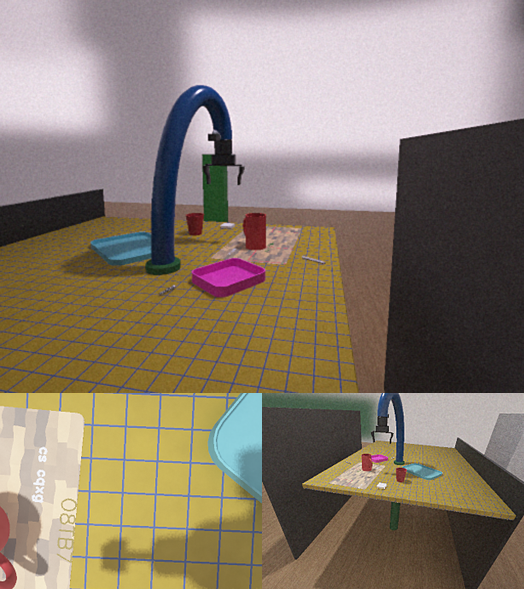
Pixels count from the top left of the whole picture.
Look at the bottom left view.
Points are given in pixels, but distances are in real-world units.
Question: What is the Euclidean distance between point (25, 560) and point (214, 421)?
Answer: 0.253 metres

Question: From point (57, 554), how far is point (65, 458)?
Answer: 0.104 metres

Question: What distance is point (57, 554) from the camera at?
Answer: 0.330 metres

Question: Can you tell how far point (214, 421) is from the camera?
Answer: 0.354 metres

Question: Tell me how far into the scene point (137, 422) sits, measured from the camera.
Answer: 0.344 metres

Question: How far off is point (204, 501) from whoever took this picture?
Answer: 0.351 metres

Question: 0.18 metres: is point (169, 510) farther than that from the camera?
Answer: yep

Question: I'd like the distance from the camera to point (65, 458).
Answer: 0.333 metres

